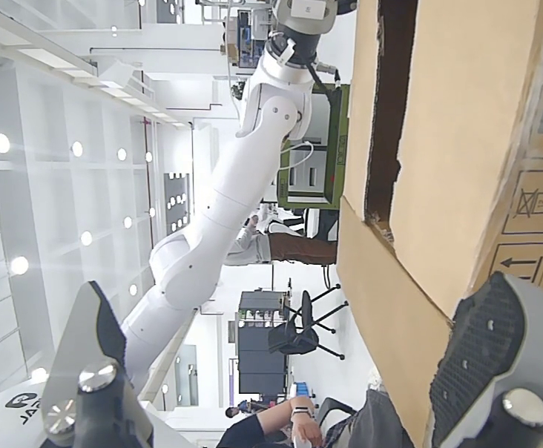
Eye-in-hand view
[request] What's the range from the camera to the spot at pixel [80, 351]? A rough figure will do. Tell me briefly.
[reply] About 0.1 metres from the camera.
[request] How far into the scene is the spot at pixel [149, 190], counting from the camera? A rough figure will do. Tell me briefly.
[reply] Roughly 7.5 metres.
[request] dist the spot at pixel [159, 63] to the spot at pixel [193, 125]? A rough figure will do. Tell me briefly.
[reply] Somewhere around 1.4 metres.
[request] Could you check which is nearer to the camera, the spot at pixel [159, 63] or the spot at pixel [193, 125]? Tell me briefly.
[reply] The spot at pixel [159, 63], it seems.
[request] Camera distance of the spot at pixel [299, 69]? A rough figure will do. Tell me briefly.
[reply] Looks like 0.5 metres.
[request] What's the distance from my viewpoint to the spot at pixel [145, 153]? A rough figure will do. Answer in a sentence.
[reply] Its depth is about 7.6 metres.
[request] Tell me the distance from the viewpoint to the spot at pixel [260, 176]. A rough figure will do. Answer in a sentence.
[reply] The depth is 0.5 metres.
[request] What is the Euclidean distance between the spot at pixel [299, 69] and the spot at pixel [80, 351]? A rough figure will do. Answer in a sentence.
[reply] The distance is about 0.5 metres.
